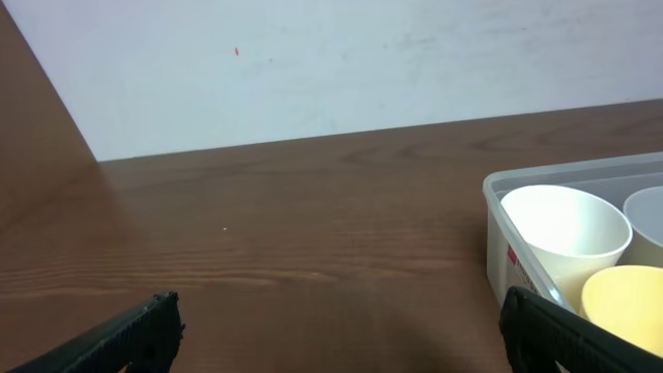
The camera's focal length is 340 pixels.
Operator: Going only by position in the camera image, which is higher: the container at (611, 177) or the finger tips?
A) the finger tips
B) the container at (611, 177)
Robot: B)
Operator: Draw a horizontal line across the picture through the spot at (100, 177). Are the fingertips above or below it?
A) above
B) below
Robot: B)
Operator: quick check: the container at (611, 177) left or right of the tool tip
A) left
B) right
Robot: B)
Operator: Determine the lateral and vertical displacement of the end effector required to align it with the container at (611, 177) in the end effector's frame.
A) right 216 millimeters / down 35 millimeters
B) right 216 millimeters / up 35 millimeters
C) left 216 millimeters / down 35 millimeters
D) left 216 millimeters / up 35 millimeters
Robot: A)
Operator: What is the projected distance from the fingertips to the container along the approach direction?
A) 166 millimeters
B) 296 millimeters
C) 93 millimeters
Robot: A)
